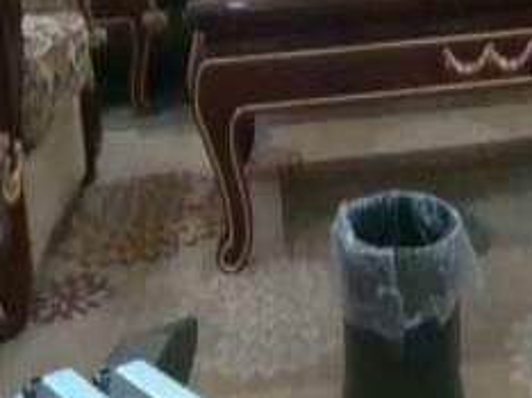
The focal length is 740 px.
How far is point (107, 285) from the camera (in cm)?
179.2
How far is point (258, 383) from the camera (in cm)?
142.3
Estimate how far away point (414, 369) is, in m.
1.239
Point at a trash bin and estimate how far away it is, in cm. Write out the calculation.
Location: (396, 355)
Opposite edges: (344, 307), (458, 307)
Apparent size = 458 − 344 = 114 px
Physical size ≈ 19.4 cm
Depth = focal length × physical size ÷ apparent size = 740 × 19.4 ÷ 114 = 125.9 cm
